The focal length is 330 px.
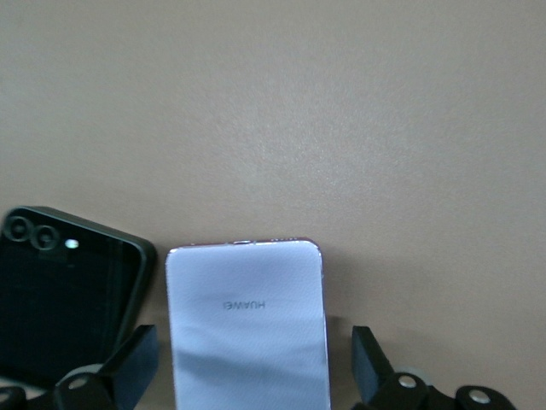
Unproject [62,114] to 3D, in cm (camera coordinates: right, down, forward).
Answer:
(-11.0, -4.8, 16.9)

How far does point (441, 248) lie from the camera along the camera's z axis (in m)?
0.167

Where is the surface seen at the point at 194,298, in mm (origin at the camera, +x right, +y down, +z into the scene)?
(-36, 39, 145)

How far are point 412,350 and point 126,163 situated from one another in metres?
0.175

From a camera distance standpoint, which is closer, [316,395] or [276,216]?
[316,395]

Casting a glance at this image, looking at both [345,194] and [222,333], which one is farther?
[345,194]

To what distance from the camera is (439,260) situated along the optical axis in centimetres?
16.7

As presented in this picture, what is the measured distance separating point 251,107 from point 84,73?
0.289 feet

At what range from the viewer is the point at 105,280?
15.6 centimetres

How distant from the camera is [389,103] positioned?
6.57 inches

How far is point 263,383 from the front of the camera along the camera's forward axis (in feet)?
0.475

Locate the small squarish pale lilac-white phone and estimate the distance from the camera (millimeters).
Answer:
(247,325), 144 millimeters

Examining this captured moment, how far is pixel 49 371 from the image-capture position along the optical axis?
0.515ft

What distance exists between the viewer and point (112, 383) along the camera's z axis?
0.112m

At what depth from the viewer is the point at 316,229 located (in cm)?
16.8

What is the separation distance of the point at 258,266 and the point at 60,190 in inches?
4.43

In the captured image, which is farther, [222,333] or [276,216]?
[276,216]

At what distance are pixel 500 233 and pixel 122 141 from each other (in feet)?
0.652
